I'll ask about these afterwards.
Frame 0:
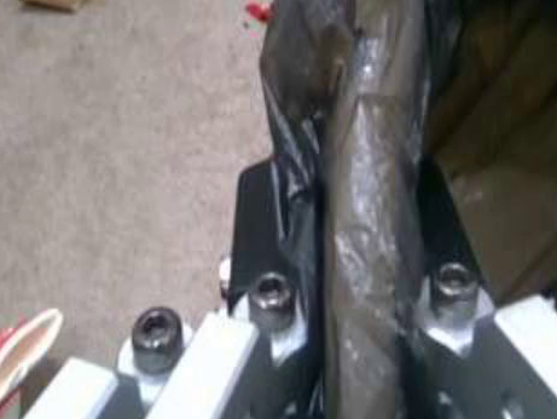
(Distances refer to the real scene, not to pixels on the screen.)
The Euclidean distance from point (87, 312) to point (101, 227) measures 8.2 cm.
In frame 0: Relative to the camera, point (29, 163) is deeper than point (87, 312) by 9.6 cm.
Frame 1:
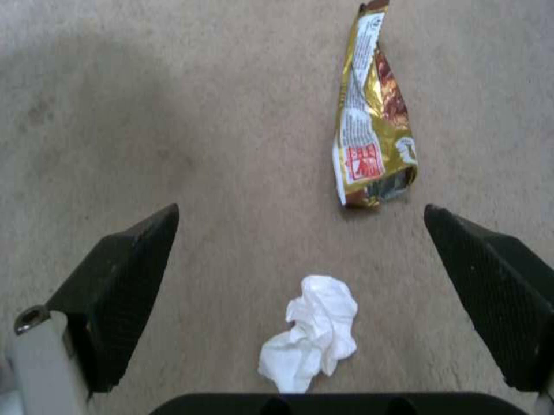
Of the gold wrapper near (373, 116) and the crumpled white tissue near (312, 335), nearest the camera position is the crumpled white tissue.
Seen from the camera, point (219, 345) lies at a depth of 21.9 cm.
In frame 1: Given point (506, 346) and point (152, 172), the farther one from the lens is point (152, 172).
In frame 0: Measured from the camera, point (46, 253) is 60.7 cm away.
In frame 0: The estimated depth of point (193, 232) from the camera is 64.9 cm.
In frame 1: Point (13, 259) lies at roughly 23.3 cm from the camera.
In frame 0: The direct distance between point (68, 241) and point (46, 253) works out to 2.3 cm.
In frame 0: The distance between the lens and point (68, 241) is 61.8 cm.
